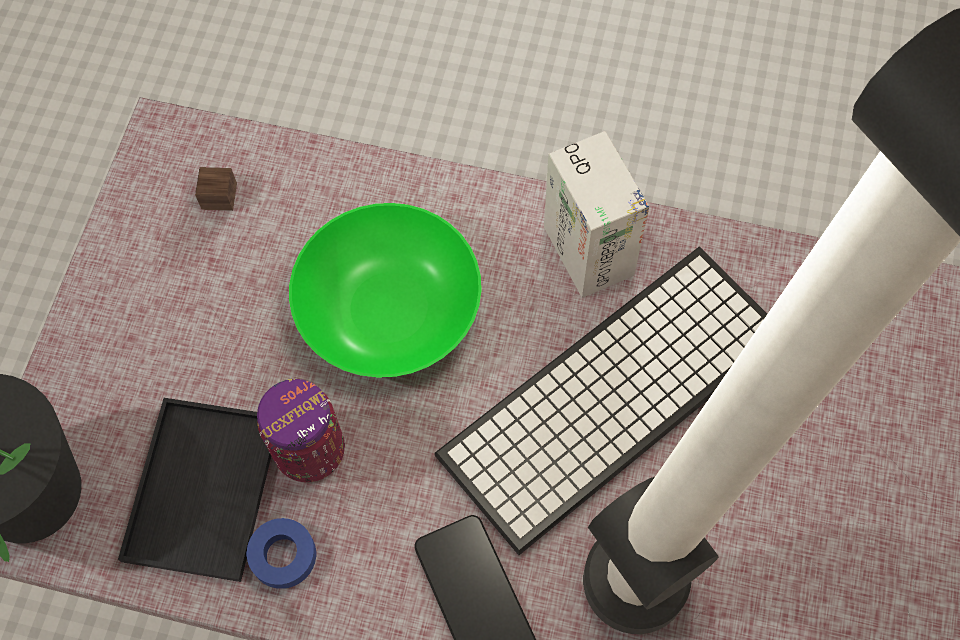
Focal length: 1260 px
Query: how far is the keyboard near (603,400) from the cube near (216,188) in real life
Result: 47 cm
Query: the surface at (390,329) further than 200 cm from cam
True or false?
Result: False
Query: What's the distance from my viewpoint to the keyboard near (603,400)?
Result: 127 cm
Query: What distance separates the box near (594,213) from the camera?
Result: 120 cm
